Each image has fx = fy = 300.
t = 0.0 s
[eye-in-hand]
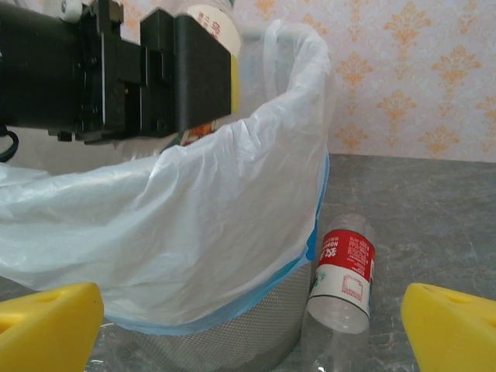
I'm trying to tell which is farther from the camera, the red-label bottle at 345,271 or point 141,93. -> the red-label bottle at 345,271
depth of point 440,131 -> 50.2 cm
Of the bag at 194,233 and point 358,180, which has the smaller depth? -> the bag at 194,233
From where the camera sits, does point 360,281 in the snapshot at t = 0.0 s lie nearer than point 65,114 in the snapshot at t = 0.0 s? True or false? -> false
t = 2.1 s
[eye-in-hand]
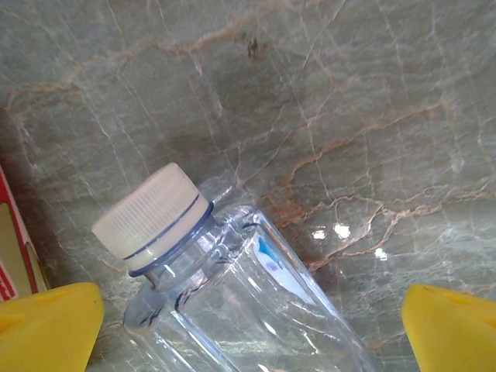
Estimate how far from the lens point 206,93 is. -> 10.9 cm
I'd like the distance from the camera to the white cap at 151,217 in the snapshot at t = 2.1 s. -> 9.2 cm
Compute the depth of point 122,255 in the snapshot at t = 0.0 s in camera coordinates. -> 13.7 cm
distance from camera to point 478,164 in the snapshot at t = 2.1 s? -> 11.3 cm
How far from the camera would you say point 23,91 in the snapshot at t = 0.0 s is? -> 12.8 cm
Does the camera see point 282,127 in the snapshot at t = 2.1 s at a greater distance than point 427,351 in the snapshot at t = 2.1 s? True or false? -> true
